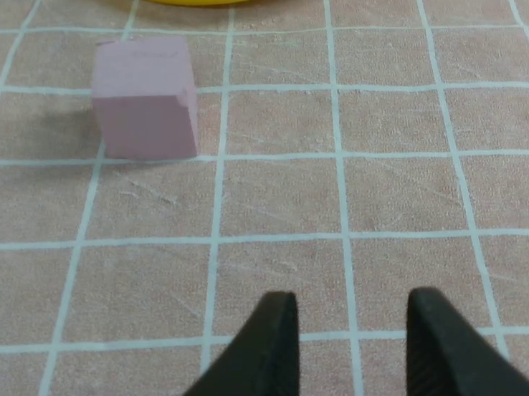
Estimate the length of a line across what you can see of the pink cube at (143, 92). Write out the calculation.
Physical span ≈ 4.8 cm
Opposite edges: (141, 38), (147, 159)
Span in the image = sqrt((147 - 141)^2 + (159 - 38)^2) = 121 px
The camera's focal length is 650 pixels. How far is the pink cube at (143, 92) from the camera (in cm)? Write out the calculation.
Depth = focal length * physical span / span in the image = 650 * 4.8 / 121 = 25.8 cm
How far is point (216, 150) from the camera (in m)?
0.267
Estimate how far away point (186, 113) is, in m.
0.245
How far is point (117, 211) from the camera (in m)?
0.245
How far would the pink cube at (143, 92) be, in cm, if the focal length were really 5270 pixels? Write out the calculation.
Depth = focal length * physical span / span in the image = 5270 * 4.8 / 121 = 209.1 cm
